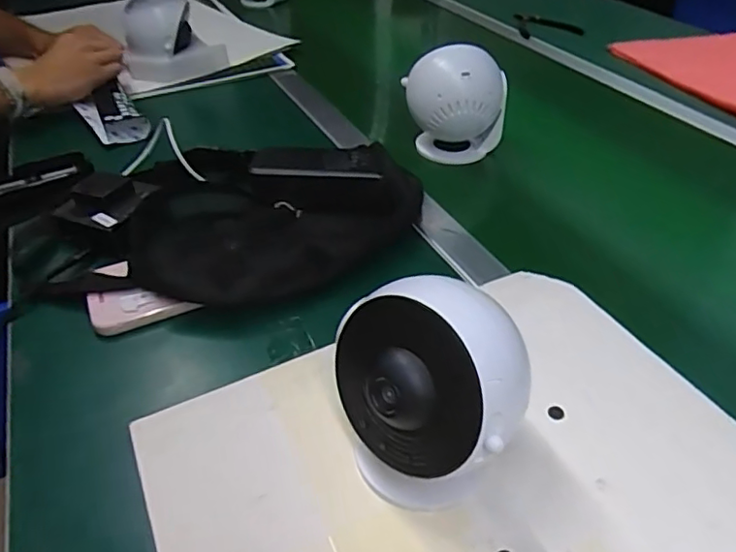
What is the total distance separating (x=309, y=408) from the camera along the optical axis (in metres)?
0.399

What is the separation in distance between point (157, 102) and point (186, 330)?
50.0cm

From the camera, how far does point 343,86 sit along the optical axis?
108.3 centimetres

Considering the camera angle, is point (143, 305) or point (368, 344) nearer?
point (368, 344)

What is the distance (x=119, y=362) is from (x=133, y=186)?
7.69 inches

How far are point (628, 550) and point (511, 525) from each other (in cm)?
6.4

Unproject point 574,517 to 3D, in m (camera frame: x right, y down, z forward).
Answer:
(0.118, 0.137, 0.332)

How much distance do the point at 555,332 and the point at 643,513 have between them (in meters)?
0.142

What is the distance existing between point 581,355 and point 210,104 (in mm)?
658

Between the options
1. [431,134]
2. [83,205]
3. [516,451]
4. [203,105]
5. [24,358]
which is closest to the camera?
[516,451]

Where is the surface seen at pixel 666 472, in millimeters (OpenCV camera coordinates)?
(183, 120, 353)

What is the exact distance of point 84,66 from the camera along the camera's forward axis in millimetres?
775

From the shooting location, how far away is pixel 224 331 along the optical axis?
47.0cm

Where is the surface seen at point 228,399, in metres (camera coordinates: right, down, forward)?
(-0.095, 0.084, 0.410)

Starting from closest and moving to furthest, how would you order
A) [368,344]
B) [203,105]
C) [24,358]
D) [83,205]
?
1. [368,344]
2. [24,358]
3. [83,205]
4. [203,105]

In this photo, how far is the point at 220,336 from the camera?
46.7 centimetres

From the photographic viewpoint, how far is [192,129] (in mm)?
856

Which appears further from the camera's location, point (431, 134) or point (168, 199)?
point (431, 134)

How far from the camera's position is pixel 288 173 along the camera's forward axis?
0.550 m

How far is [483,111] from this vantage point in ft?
2.059

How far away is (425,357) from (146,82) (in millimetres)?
735

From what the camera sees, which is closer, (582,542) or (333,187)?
(582,542)

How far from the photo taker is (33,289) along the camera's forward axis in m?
0.488
